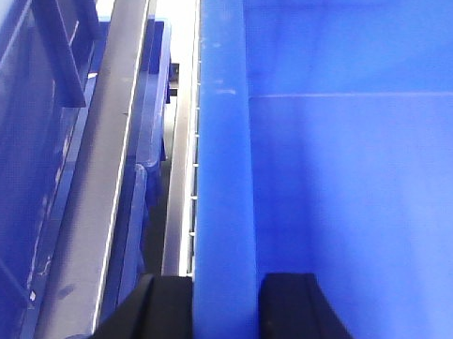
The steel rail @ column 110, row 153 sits 36.9 cm from the camera.
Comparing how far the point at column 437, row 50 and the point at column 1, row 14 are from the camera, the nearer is the point at column 1, row 14.
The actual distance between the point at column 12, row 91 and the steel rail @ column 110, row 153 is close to 12.2 cm.
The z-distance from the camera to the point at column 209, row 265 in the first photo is 10.7 cm.
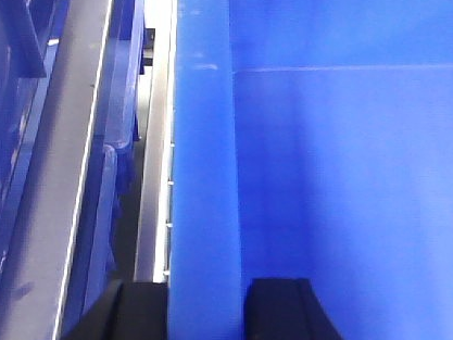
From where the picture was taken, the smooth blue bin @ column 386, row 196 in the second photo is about 30.3 cm away.
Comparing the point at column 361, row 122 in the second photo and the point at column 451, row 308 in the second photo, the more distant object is the point at column 361, row 122 in the second photo.
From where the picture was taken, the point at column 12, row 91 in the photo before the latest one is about 25.2 cm away.
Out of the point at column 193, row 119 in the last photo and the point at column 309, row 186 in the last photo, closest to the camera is the point at column 193, row 119 in the last photo.
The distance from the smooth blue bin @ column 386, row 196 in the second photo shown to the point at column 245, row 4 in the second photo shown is 12.9 cm.
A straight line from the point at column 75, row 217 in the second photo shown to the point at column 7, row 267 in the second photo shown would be 4.7 cm long.
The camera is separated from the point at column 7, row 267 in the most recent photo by 29.9 cm.
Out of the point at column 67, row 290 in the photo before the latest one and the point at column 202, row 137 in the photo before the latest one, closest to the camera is the point at column 202, row 137 in the photo before the latest one.
